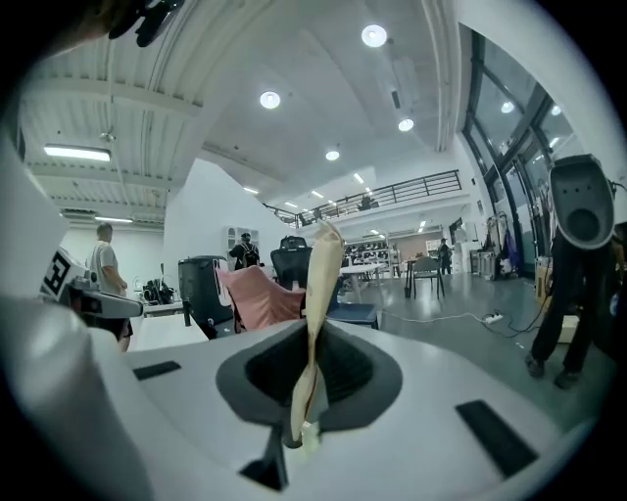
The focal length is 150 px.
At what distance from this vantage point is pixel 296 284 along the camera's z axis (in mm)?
1626

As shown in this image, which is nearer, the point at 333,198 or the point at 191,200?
the point at 191,200

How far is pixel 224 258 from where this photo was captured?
89.50 inches

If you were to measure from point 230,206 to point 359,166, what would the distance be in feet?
18.15

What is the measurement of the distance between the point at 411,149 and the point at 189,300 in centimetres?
795.6

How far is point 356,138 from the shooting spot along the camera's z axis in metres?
5.00

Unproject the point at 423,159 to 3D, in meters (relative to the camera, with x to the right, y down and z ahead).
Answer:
(4.260, -3.437, 4.367)

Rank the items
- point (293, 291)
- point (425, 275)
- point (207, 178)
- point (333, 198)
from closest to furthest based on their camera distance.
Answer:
point (293, 291) → point (425, 275) → point (207, 178) → point (333, 198)

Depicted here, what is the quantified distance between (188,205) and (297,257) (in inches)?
109.68

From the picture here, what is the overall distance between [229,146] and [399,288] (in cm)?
775.6

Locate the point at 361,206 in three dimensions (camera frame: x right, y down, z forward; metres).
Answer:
(2.078, -1.785, 6.071)

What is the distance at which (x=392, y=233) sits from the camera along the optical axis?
5.95 metres

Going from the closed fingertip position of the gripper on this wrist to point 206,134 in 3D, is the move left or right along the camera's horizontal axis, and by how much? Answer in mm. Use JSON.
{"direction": "left", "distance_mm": 1175}

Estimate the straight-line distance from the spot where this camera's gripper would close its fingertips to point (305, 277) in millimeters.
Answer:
1618

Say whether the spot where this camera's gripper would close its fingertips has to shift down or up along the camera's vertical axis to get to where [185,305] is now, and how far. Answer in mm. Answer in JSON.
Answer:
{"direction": "down", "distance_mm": 339}

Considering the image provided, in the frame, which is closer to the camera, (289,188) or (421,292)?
(421,292)

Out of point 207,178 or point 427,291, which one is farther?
point 207,178

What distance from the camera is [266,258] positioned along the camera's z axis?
4263mm

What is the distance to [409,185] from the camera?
4.72 m

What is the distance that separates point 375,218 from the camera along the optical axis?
5.47 metres

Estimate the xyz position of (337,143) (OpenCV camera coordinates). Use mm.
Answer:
(1015, -4321, 5282)

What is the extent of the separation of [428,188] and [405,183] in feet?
2.93

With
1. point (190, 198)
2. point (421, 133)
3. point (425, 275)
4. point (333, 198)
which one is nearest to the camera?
point (425, 275)

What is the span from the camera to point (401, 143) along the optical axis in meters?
4.61

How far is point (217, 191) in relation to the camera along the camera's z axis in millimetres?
3215

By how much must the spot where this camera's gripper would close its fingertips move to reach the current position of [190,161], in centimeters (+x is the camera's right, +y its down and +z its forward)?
(-166.1, -123.4, 139.1)

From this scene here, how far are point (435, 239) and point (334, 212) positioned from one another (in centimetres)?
454.0
